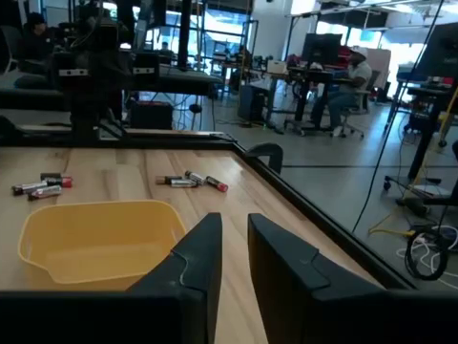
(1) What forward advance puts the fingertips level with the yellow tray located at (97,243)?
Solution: 223 millimeters.
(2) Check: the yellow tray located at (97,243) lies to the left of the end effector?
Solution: Yep.
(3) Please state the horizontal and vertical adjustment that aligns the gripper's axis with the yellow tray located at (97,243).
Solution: 138 millimeters left, 151 millimeters down.
